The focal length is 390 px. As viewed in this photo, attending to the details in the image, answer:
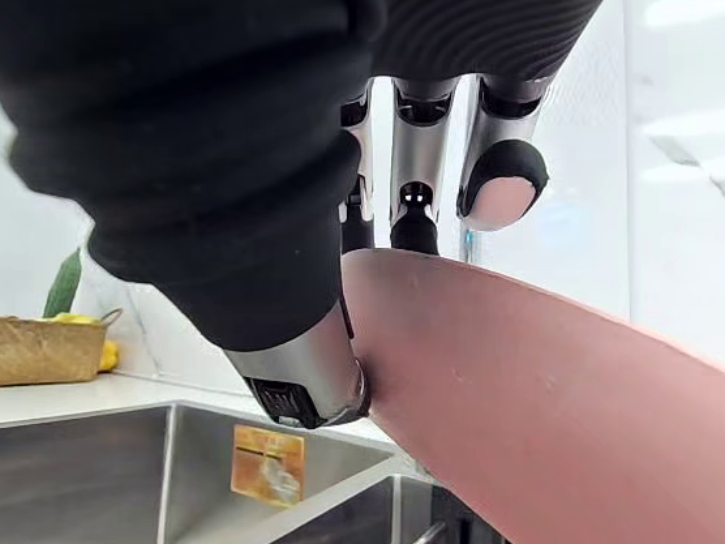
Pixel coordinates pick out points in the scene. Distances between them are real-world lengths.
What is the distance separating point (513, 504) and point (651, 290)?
390 millimetres

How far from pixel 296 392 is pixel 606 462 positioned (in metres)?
0.060

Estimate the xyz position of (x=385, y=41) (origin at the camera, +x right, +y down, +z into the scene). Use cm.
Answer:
(0.4, -3.7, 6.5)

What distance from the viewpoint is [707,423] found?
0.058 metres

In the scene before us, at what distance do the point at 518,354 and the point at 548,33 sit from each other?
0.057 meters

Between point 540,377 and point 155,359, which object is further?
point 155,359

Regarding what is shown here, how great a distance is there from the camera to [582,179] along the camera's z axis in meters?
0.426

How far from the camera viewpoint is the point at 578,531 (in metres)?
0.070

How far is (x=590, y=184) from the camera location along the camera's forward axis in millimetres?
422

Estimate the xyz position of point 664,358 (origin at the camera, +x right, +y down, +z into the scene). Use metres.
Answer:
(0.048, 0.014, 0.062)

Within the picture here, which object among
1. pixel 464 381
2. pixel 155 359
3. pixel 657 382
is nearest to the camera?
pixel 657 382

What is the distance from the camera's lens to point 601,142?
1.381 ft

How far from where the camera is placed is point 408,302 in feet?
0.325

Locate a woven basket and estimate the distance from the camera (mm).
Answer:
[16,351], 584 mm

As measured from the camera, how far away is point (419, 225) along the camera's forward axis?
0.153 metres

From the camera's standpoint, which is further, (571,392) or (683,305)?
(683,305)

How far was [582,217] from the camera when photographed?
0.421 metres
